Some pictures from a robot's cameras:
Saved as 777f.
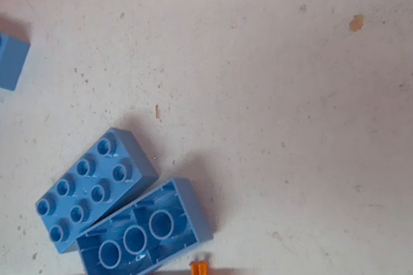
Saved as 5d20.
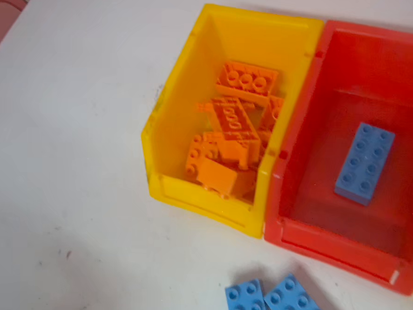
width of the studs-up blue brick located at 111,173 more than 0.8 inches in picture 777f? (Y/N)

Y

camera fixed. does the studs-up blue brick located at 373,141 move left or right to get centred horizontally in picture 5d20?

left

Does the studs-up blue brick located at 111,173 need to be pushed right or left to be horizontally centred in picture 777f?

right

